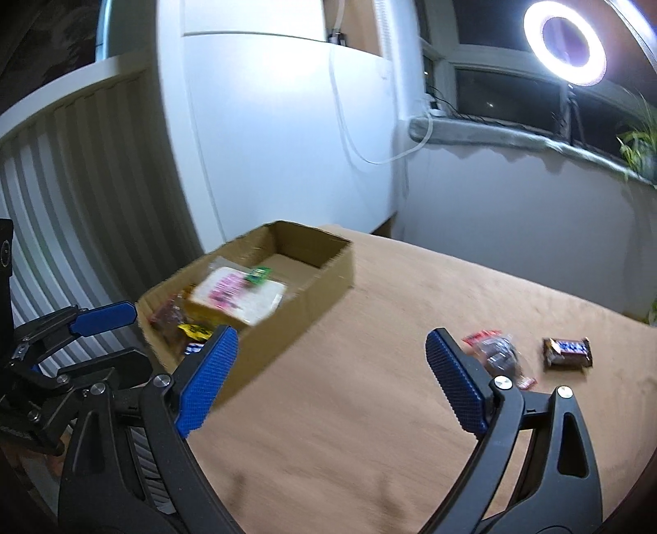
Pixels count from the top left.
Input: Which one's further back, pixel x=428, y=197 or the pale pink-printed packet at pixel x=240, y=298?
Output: pixel x=428, y=197
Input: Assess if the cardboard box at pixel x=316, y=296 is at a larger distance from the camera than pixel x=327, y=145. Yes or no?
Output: no
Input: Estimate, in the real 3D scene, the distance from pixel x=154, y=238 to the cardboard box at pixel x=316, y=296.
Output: roughly 32.7 cm
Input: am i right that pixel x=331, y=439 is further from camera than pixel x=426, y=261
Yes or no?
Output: no
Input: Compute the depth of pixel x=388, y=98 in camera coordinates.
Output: roughly 62.9 cm
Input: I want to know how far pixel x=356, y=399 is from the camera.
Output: roughly 20.6 cm
